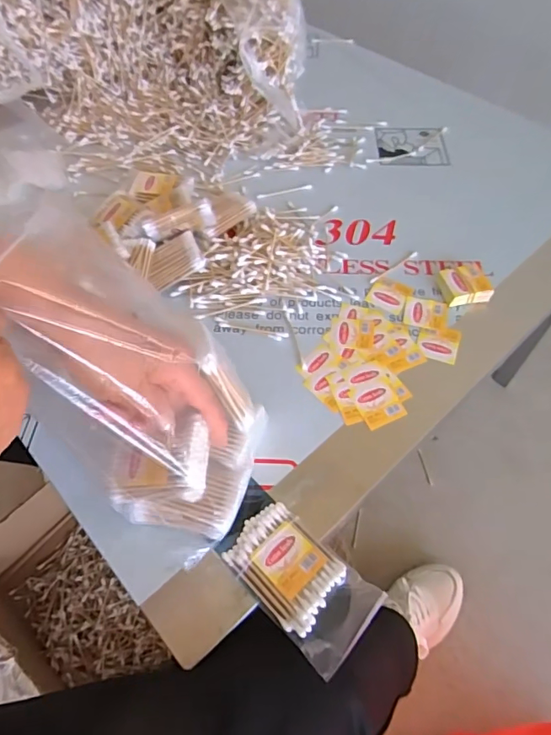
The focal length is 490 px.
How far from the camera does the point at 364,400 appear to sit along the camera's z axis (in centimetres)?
44.7

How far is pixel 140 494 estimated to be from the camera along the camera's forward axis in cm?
34.0

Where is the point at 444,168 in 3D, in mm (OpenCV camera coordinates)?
(225, -266, 649)

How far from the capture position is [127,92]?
74.9 cm

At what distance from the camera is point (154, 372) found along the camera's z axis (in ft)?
1.01

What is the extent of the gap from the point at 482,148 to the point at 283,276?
0.38 metres

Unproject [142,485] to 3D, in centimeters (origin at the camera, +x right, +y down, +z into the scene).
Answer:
(-9.2, 8.1, 33.8)

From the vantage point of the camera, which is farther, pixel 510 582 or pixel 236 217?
pixel 510 582

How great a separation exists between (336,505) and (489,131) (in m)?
0.59

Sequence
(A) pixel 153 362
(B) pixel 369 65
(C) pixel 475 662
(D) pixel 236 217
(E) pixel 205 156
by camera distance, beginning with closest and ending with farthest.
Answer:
(A) pixel 153 362
(D) pixel 236 217
(E) pixel 205 156
(C) pixel 475 662
(B) pixel 369 65

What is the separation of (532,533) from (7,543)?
2.701ft

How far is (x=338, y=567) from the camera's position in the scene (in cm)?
35.4

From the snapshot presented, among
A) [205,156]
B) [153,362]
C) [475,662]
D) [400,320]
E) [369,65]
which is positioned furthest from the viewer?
[369,65]

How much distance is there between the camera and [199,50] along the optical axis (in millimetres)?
695

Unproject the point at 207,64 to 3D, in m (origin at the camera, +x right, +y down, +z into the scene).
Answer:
(-0.097, -0.434, 0.698)

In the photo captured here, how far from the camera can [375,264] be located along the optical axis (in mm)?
547

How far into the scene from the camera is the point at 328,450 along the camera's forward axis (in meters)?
0.42

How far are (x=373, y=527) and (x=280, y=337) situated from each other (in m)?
0.51

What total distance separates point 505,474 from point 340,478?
591 millimetres

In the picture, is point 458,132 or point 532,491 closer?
point 458,132

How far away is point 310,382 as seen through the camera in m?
0.46

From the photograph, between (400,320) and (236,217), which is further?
(236,217)

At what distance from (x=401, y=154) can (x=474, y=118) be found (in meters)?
0.14
